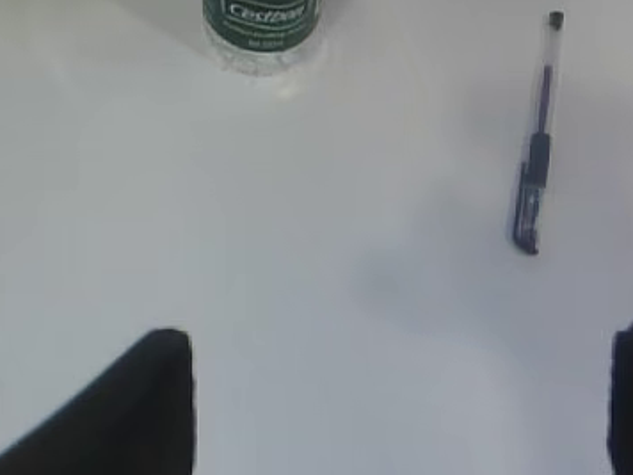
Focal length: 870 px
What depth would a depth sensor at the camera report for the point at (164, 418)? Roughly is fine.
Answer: Approx. 0.11 m.
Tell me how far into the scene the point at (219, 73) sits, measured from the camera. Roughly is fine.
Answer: Approx. 0.45 m.
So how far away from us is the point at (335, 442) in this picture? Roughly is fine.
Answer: Approx. 0.38 m.
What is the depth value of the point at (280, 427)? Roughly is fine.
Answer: Approx. 0.38 m.
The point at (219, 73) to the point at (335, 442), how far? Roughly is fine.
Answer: Approx. 0.19 m.
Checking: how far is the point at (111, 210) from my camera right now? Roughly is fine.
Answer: Approx. 0.42 m.
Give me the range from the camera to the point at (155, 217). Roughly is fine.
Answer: Approx. 0.42 m.
